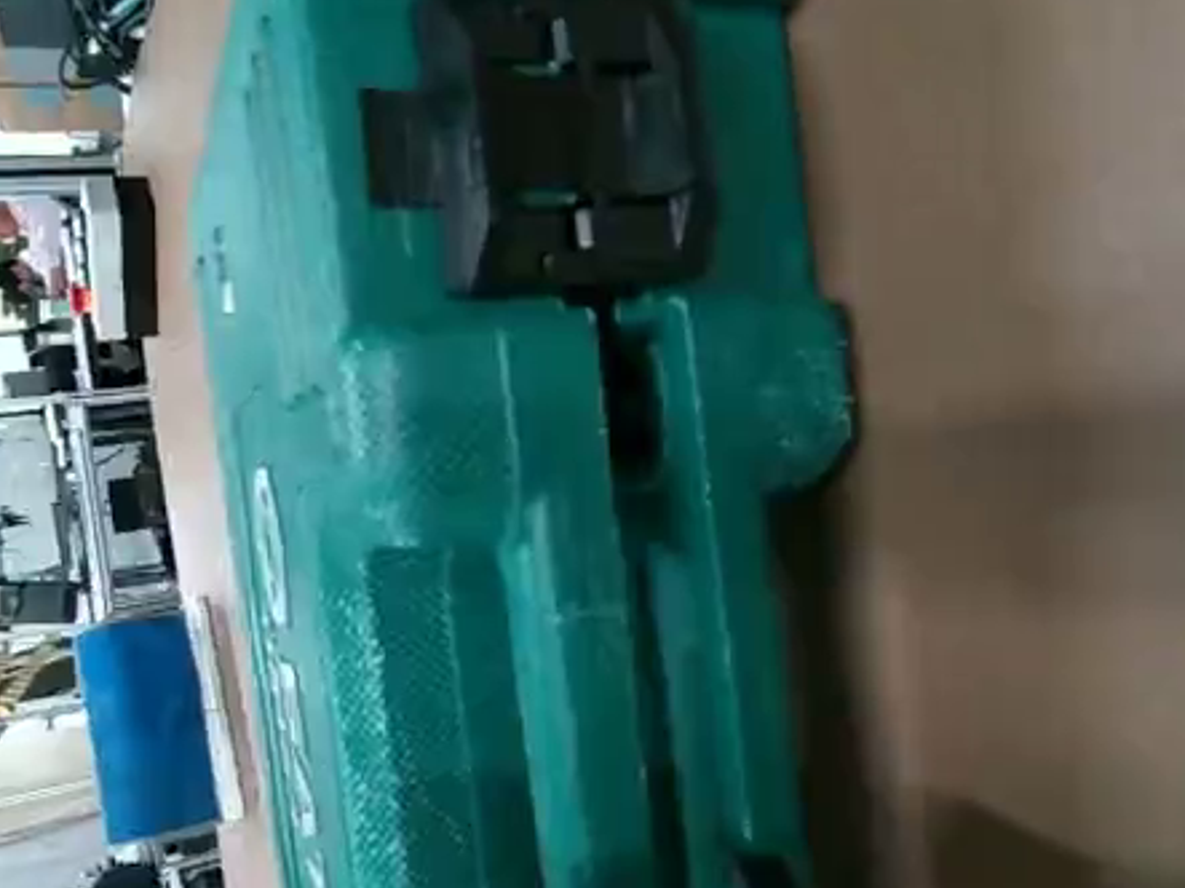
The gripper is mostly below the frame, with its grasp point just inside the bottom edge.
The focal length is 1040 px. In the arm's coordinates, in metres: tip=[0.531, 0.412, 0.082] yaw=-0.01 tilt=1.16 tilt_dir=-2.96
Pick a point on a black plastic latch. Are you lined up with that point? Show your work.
Black plastic latch: at (573, 143)
Spot straight below the gripper: (649, 816)
Gap right in the image: about -0.021 m
Gap up in the image: about 0.105 m
Image right, in the arm's axes = (cos(yaw), sin(yaw)) = (cos(-0.01), sin(-0.01)) = (1.000, -0.010)
Image up, in the arm's axes = (-sin(yaw), cos(yaw)) = (0.010, 1.000)
Move = gap right * image right + gap up * image up = -0.021 * (1.000, -0.010) + 0.105 * (0.010, 1.000) = (-0.020, 0.105) m
Goal = tip + move = (0.531, 0.412) + (-0.020, 0.105) = (0.511, 0.517) m
Distance to move = sqrt((-0.020)^2 + 0.105^2) = 0.107 m
Lined up (within 0.02 m)? 0.107 >= 0.02, so no
